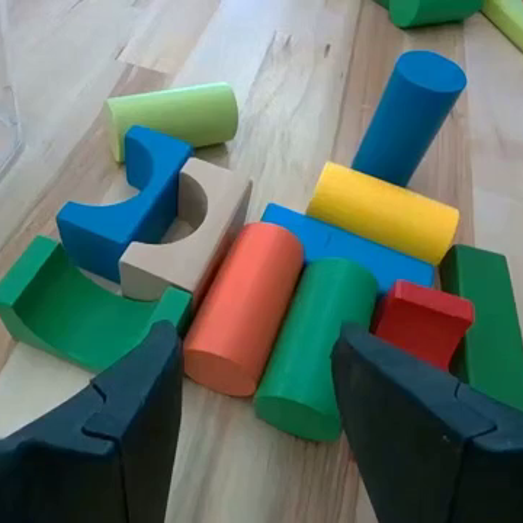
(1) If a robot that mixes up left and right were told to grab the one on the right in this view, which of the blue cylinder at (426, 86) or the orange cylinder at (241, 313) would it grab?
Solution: the orange cylinder
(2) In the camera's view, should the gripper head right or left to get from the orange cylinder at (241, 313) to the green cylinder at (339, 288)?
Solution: right
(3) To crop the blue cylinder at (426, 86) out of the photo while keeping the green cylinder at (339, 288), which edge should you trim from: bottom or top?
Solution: top
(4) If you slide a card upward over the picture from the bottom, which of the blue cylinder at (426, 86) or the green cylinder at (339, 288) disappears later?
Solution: the blue cylinder
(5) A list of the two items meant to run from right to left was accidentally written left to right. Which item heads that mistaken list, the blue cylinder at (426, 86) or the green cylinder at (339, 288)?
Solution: the green cylinder
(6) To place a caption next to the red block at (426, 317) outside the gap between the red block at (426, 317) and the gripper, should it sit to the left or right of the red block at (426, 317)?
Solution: right
